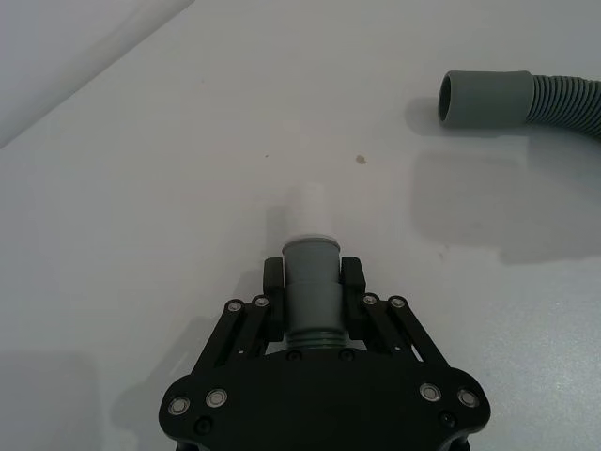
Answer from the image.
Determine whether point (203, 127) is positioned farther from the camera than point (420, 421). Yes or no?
Yes.

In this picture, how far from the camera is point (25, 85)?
Approx. 22.8cm.

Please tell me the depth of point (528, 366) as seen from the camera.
Approx. 14.9cm.

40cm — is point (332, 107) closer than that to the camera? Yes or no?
Yes.

